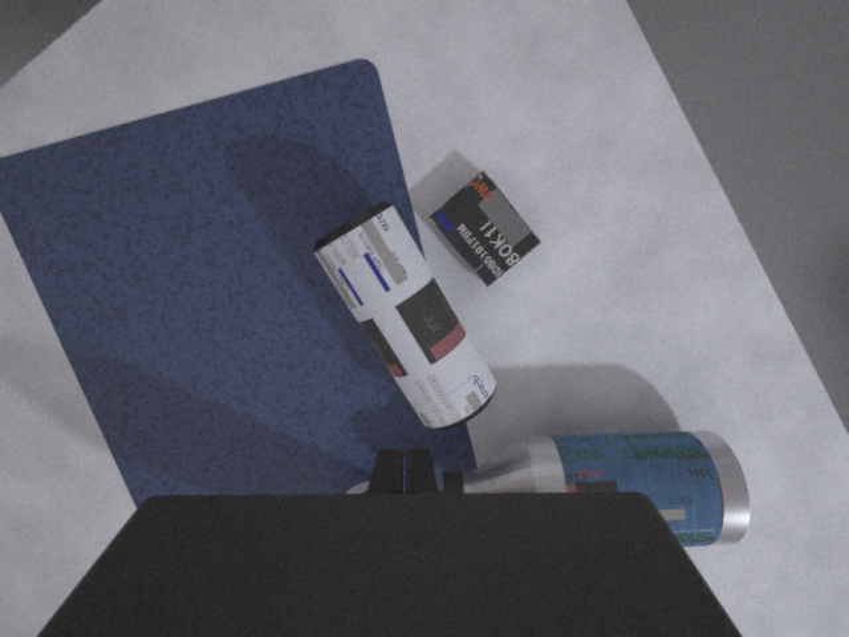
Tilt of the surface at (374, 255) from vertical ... 76 degrees
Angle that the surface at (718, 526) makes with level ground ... 6 degrees
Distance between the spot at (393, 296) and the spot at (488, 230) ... 7.6 cm
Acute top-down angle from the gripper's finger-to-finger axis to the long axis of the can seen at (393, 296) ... 60 degrees
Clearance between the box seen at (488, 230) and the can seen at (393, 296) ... 1.7 cm
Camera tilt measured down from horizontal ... 75 degrees
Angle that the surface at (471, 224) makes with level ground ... 0 degrees
